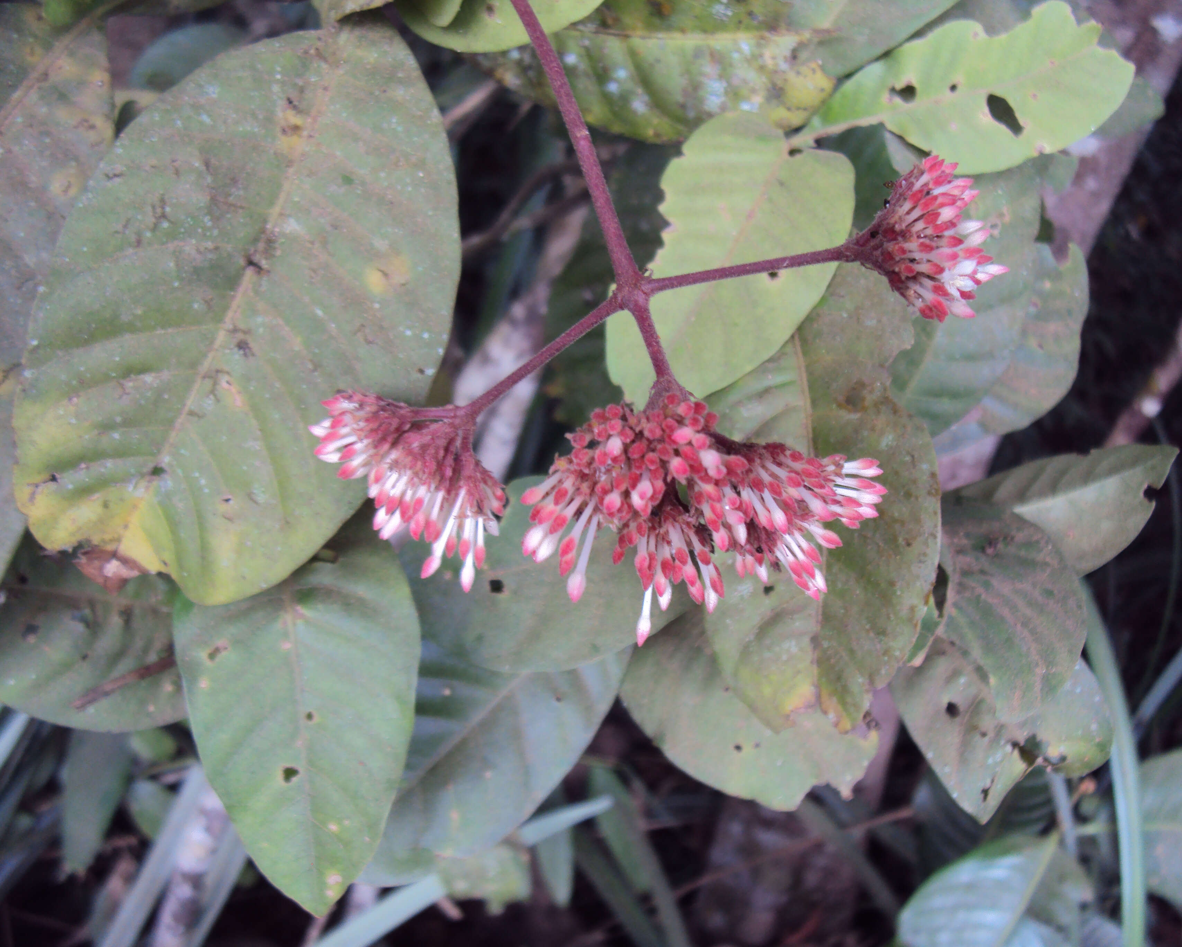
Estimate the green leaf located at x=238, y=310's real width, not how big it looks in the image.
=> It measures about 7.9 cm.
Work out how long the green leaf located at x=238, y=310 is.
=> 12.0 cm end to end.
